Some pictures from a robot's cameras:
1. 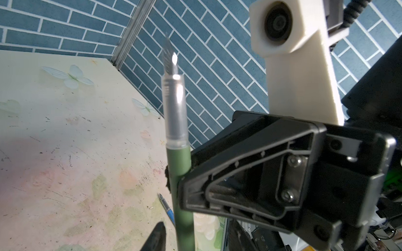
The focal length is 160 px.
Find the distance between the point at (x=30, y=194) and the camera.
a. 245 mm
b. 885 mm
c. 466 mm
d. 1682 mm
a
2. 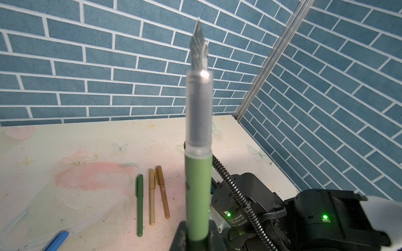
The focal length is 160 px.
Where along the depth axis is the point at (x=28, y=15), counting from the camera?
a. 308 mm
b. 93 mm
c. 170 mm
a
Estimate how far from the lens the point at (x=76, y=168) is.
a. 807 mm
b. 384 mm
b
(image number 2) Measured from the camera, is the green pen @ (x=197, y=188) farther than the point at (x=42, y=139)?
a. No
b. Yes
a
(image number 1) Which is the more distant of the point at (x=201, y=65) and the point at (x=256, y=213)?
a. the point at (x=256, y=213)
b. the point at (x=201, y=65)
b
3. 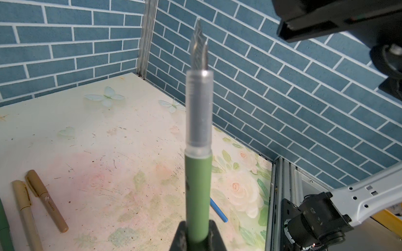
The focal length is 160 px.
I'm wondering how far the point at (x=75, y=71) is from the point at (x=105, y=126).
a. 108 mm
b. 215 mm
b
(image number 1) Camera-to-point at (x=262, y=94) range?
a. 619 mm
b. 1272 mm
a
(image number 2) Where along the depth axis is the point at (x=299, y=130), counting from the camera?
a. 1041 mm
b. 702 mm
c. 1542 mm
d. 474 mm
b
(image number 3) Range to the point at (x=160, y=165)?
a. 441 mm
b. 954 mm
a
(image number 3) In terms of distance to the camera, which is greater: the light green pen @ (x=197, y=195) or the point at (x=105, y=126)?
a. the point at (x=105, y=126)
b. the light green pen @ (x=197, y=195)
a
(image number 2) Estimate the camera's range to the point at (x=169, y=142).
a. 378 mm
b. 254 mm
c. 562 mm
c
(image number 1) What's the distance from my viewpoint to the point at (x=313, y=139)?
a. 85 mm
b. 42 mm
a
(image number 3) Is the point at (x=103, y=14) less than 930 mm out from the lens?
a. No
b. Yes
b
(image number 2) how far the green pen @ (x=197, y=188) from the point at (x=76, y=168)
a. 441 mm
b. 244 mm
a
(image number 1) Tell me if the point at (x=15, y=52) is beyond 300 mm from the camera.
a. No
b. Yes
b
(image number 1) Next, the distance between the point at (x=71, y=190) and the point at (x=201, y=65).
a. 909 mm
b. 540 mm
b
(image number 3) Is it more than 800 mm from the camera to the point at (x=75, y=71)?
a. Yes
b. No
b
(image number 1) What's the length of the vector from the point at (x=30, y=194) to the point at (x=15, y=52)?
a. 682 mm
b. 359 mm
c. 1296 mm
b
